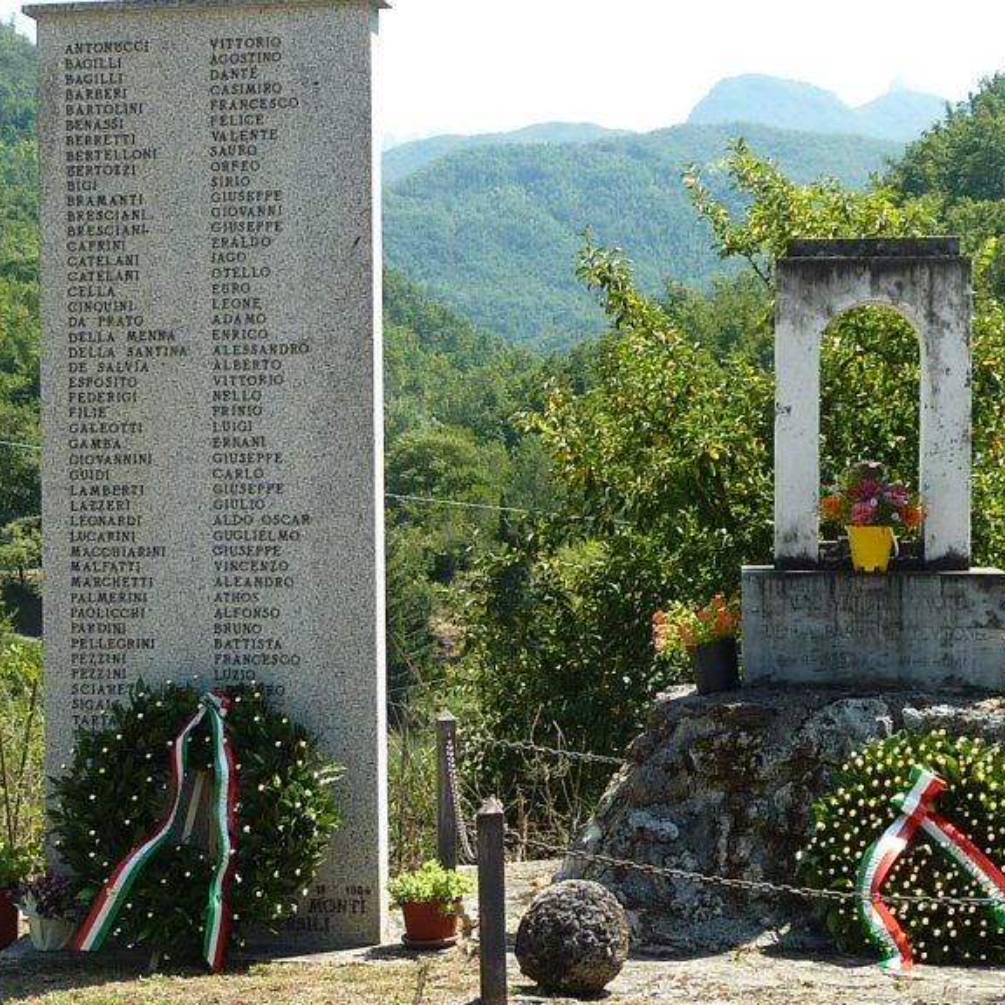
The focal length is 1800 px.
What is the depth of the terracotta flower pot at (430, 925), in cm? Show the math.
Opposite edges: (403, 924), (460, 924)
True size: about 26.5 cm
Size in pixels = 460 - 403 = 57 px
Depth = focal length * true size / size in pixels = 1800 * 26.5 / 57 = 836.8 cm
